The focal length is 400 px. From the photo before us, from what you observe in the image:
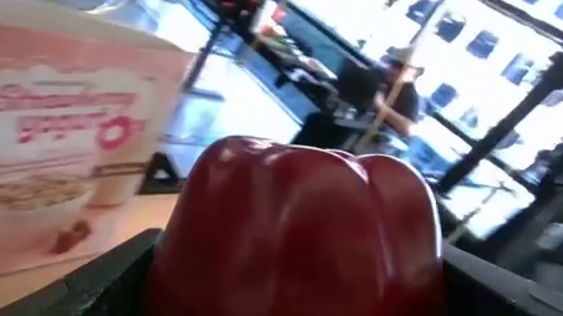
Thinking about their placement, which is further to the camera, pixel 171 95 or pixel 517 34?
pixel 517 34

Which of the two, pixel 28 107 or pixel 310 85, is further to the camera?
pixel 310 85

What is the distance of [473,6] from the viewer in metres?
3.310

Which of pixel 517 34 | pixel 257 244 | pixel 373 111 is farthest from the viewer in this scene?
pixel 517 34

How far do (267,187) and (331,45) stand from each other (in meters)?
3.931

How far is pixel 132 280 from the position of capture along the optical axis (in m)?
0.079

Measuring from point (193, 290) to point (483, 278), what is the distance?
5.4 centimetres

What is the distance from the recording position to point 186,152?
103.42 inches

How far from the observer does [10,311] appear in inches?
2.27

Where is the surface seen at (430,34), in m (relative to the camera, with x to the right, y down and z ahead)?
(1.204, -1.011, 3.467)

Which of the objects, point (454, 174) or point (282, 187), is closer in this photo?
point (282, 187)

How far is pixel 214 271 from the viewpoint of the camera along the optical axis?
6.9cm

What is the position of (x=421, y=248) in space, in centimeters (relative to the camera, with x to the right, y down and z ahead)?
(2.6, 1.7, 7.9)

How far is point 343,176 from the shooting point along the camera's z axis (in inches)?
2.99

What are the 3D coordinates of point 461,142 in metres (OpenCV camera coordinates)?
(1.402, -0.119, 3.328)

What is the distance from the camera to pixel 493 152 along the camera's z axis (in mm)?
962

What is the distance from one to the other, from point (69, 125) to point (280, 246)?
33.7 cm

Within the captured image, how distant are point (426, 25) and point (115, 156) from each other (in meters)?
3.484

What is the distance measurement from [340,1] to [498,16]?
1292mm

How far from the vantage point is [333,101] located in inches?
86.17

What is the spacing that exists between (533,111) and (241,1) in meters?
1.904

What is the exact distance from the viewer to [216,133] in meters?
3.079

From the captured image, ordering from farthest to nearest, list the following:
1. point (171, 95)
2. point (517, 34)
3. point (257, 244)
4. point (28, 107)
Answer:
point (517, 34), point (171, 95), point (28, 107), point (257, 244)
